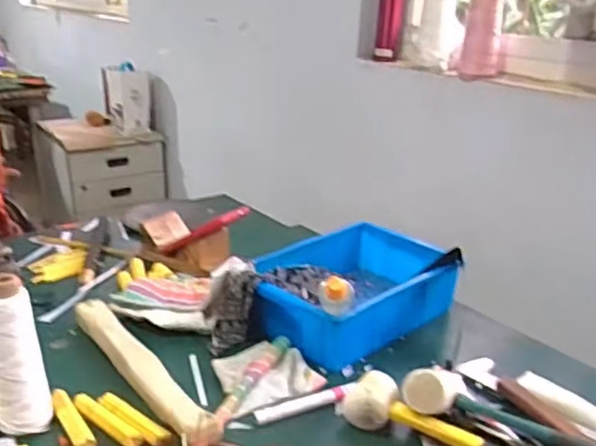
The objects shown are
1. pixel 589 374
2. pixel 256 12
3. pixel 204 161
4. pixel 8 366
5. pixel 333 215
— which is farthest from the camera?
pixel 204 161

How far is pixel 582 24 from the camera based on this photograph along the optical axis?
124.7 cm

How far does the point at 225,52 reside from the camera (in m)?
2.31

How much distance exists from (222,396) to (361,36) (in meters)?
1.20

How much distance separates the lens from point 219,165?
7.940 feet

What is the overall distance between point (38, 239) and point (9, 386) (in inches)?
22.93

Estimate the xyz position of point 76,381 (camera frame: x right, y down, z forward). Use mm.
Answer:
(-280, 200, 769)

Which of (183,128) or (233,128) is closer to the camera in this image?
(233,128)

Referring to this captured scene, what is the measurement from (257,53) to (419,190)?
907 mm

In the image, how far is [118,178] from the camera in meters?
2.78

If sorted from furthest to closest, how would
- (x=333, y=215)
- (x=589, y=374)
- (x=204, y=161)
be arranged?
(x=204, y=161)
(x=333, y=215)
(x=589, y=374)

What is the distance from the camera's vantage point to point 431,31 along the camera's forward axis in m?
1.48

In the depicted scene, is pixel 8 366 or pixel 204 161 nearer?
pixel 8 366

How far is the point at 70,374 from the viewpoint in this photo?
77.8 cm

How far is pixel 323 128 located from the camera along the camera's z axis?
5.900 ft

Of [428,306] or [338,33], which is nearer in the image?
[428,306]

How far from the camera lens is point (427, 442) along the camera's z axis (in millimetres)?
653

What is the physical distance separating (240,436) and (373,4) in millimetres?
1258

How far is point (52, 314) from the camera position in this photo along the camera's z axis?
90.2 cm

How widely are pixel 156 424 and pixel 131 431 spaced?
0.03 meters

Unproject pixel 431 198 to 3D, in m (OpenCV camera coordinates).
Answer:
(0.304, -0.054, 1.459)

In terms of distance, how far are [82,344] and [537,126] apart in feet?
3.10

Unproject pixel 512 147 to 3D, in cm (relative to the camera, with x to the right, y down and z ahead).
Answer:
(43.6, -15.3, 131.5)
